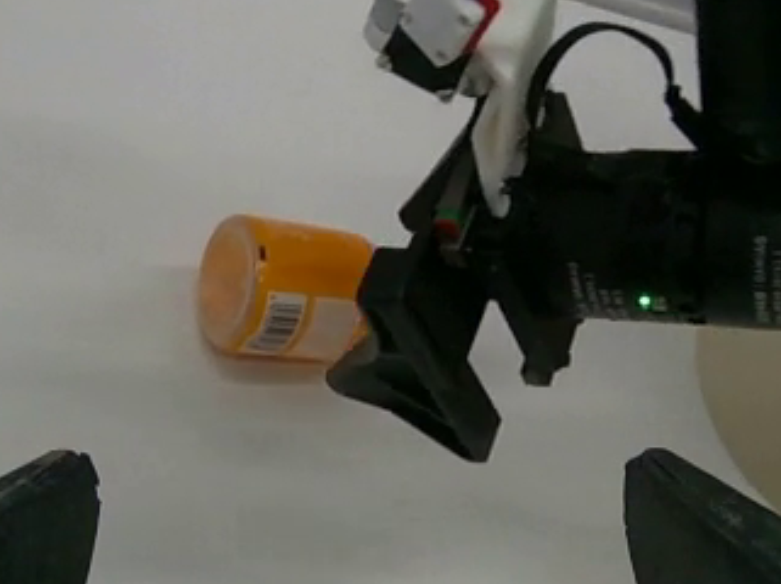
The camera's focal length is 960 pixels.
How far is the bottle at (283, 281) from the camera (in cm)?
43.5
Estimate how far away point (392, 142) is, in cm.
58.5
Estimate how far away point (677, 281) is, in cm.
28.7
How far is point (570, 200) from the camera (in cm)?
29.9
